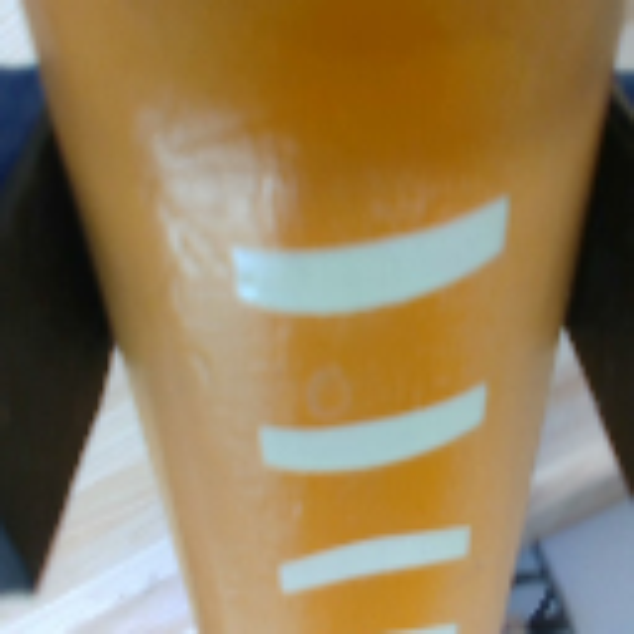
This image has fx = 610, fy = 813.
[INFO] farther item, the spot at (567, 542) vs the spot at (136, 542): the spot at (567, 542)
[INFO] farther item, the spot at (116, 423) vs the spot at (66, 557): the spot at (66, 557)
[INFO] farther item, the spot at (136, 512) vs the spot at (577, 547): the spot at (577, 547)
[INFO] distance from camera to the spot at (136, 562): 422 millimetres
